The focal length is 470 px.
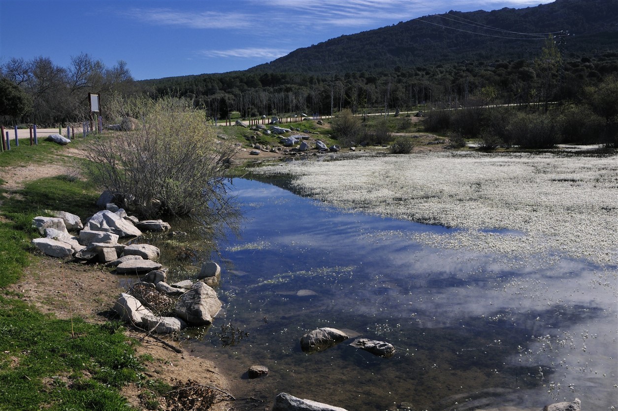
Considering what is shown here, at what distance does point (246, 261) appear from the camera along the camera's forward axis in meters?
13.3

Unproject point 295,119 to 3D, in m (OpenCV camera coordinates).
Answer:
(-1.97, -12.70, 69.56)

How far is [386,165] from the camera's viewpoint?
3609 cm

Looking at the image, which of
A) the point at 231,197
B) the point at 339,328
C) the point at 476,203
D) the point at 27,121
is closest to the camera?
the point at 339,328

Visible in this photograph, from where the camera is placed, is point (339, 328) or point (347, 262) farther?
point (347, 262)

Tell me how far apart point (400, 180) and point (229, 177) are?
34.9 feet

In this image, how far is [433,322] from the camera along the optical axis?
9.07 metres

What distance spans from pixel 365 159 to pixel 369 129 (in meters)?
18.9

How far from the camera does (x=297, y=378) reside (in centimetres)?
727

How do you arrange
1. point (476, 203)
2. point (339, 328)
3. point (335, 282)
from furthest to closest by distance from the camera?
point (476, 203) → point (335, 282) → point (339, 328)

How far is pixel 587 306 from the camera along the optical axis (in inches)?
372

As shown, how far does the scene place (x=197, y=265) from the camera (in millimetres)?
13008

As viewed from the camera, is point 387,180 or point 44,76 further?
point 44,76

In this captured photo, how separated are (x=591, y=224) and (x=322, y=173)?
18.8m

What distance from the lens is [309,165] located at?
37281 millimetres

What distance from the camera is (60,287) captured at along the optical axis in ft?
32.0

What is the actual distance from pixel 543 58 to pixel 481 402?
8258 centimetres

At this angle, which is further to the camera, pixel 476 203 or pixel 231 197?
pixel 231 197

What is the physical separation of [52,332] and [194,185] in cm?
1176

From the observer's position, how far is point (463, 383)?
23.1ft

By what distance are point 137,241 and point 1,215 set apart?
3837 mm

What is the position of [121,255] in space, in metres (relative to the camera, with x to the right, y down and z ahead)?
(-5.16, 1.38, 12.98)

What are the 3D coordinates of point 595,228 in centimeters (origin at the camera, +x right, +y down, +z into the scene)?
(907, 72, 1489)
